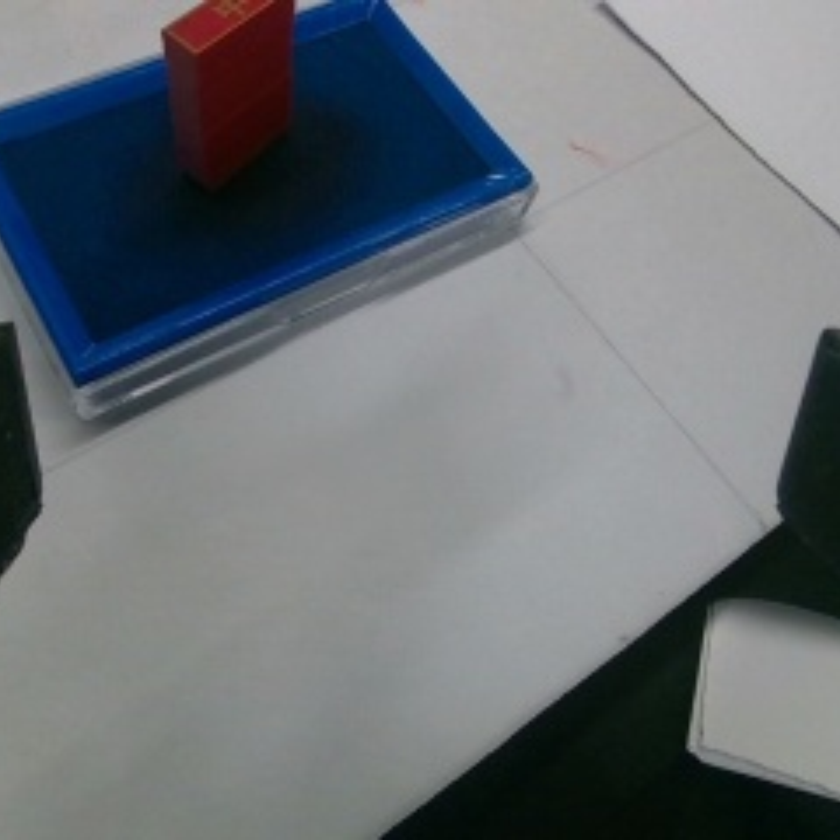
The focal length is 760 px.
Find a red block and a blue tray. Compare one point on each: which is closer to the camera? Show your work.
Red block: pixel (229, 43), depth ≈ 16.5 cm
Blue tray: pixel (152, 257), depth ≈ 18.7 cm
Depths: 16.5 < 18.7
Closer: red block
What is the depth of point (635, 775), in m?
0.163
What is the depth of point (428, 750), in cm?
16.0
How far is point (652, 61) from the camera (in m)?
0.256
